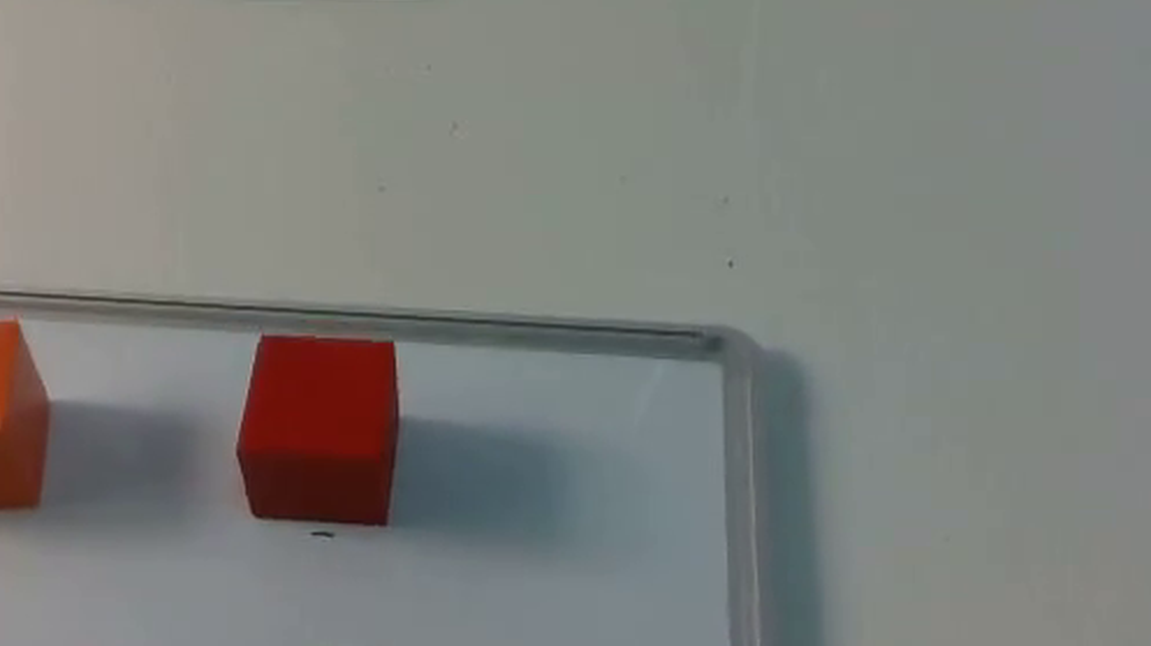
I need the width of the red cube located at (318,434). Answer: about 5.3 cm
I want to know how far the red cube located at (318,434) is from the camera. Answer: about 47.7 cm
